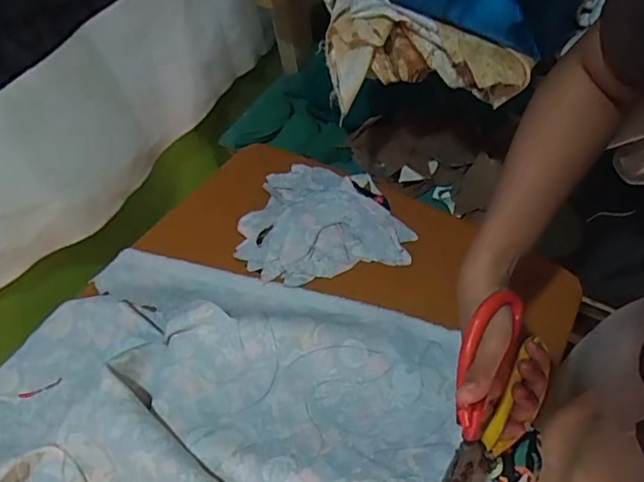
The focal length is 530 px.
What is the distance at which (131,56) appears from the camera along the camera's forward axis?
743mm

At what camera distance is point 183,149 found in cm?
87.7

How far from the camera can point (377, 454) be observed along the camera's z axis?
0.422 m

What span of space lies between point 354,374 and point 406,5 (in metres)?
0.367

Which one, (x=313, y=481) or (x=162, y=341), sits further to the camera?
(x=162, y=341)

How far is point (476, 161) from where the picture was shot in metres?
0.775

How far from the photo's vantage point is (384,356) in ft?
1.641

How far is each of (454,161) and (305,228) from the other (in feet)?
0.963

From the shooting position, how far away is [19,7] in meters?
0.583

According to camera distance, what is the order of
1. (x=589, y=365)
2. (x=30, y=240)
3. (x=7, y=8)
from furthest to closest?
(x=30, y=240) → (x=7, y=8) → (x=589, y=365)

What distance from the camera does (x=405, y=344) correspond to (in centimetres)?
51.1

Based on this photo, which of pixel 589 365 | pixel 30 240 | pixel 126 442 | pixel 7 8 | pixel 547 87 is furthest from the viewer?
pixel 30 240

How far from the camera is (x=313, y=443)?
0.439 meters

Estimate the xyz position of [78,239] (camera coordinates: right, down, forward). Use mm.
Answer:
(-341, -1, 764)

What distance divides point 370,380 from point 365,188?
249mm

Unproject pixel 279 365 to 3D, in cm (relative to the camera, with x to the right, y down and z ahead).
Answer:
(-4.0, 11.9, 50.3)

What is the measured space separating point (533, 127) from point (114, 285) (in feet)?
1.503

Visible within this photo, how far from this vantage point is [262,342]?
0.508m

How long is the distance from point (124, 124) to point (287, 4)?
0.297 meters

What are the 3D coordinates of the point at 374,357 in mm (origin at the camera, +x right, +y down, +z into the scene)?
(51, 112, 500)

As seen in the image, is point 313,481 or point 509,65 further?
point 509,65

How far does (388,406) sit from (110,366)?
0.834ft
